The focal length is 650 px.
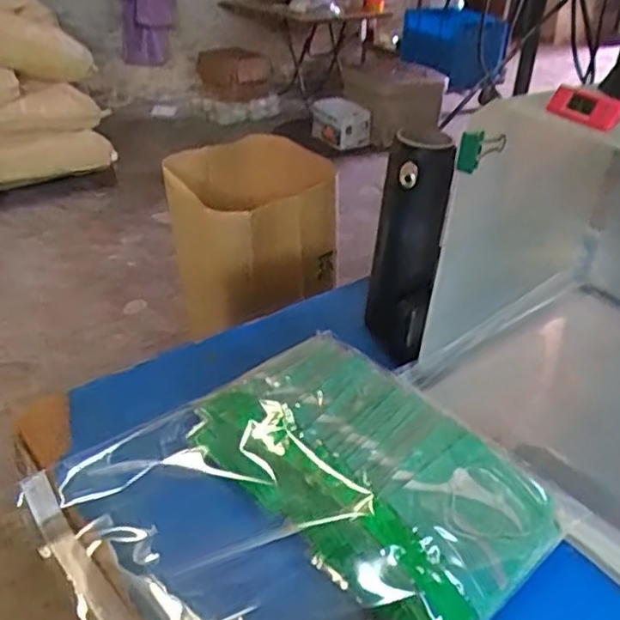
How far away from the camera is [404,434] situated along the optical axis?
19.65 inches

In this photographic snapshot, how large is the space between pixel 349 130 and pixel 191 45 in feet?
2.102

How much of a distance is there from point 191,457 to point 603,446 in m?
0.373

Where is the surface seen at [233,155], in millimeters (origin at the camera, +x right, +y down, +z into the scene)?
(-132, -267, 1121)

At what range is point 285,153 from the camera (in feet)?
3.770

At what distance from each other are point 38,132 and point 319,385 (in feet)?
6.670

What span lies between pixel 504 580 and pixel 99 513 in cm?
29.6

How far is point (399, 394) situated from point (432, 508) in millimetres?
114

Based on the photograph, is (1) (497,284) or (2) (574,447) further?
(1) (497,284)

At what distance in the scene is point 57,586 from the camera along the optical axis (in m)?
1.274

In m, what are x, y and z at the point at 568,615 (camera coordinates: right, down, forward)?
(0.173, 0.205, 0.438)

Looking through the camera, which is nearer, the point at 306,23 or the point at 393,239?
the point at 393,239

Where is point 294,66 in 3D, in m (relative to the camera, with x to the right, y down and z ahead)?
(-0.061, -0.981, 2.624)

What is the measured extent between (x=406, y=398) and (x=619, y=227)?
366 mm

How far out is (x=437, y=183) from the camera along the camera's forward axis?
1.902ft

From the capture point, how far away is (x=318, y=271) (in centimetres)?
118.4

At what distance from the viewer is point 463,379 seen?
617mm

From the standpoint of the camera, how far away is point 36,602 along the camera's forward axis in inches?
49.39

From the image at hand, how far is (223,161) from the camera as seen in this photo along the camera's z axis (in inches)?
44.30

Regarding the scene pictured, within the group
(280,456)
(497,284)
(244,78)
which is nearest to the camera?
(280,456)

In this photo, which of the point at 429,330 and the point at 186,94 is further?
the point at 186,94

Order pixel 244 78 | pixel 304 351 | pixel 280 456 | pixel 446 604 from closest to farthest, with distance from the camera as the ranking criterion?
pixel 446 604 < pixel 280 456 < pixel 304 351 < pixel 244 78

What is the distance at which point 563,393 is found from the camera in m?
0.632
